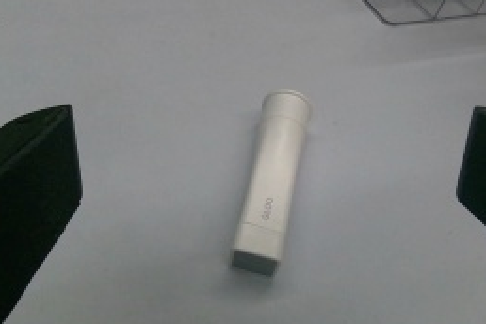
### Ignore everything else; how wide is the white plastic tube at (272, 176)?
1.9 centimeters

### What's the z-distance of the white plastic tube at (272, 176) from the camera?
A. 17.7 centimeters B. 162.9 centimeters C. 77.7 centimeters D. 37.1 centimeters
A

